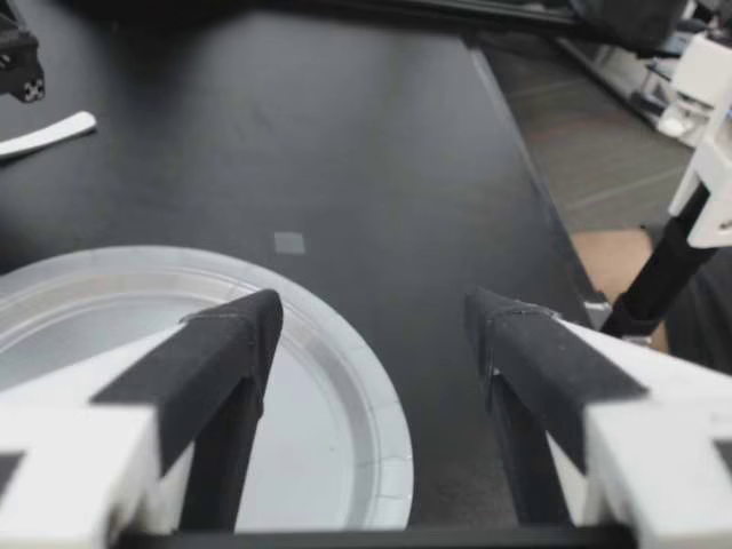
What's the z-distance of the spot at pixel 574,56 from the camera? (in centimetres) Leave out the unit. 210
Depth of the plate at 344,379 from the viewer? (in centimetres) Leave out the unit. 40
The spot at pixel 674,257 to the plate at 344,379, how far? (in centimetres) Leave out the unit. 19
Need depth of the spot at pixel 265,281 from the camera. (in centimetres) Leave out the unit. 43
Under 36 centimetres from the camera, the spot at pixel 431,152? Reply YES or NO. NO
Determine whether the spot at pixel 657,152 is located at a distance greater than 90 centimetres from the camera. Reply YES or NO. YES
